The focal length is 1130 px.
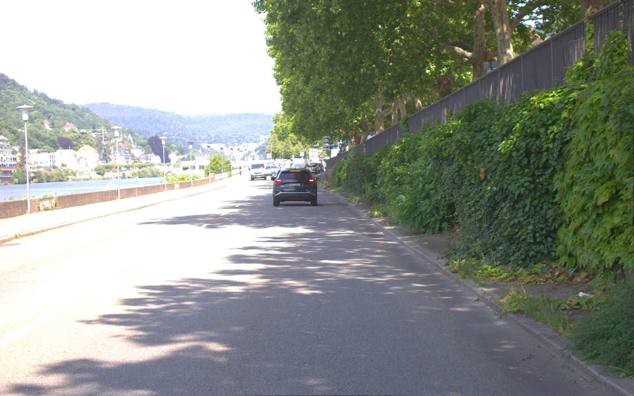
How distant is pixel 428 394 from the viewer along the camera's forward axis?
6956mm

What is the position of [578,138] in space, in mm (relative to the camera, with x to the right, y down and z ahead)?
(2921, -607, 12525)

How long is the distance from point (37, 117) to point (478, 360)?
3543cm

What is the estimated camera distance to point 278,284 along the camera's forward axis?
42.4 ft

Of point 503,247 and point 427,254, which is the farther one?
point 427,254

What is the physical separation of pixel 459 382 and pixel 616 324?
49.3 inches

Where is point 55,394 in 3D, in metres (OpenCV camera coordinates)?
(-1.60, 1.24, 7.00)

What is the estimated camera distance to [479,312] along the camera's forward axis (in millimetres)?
10641

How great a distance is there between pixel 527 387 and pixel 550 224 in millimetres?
6568

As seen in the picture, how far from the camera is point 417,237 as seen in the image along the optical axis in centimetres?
2036

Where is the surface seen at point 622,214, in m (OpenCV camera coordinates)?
(3.01, 0.20, 11.07)

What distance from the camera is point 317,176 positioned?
44.5 metres

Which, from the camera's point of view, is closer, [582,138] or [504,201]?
[582,138]

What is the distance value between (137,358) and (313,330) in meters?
1.87

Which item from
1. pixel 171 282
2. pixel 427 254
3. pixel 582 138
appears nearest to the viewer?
pixel 582 138

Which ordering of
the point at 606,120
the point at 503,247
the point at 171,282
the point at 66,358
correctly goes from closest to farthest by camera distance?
the point at 66,358 → the point at 606,120 → the point at 171,282 → the point at 503,247

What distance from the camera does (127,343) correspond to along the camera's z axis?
29.2ft

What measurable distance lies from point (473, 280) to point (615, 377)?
230 inches

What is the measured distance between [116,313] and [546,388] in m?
4.71

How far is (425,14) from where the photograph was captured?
36.6 m

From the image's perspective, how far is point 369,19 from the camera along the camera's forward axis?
40.4 metres

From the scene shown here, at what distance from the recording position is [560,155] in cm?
1305

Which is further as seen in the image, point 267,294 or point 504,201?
point 504,201
